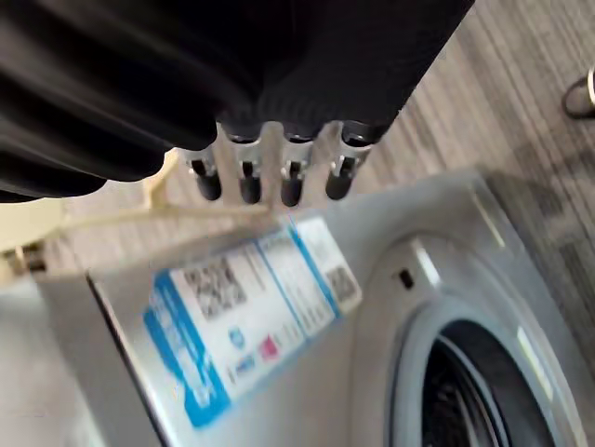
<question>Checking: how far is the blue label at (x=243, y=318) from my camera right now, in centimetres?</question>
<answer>~13 cm</answer>
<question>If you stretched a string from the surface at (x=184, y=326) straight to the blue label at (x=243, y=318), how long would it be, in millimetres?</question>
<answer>~26 mm</answer>
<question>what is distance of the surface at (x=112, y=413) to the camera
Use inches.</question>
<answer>~3 in</answer>
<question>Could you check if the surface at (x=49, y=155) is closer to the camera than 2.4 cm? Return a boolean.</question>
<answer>false</answer>
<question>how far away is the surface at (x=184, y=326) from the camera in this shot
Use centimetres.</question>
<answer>~11 cm</answer>
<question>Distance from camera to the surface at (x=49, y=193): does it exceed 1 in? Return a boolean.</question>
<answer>true</answer>
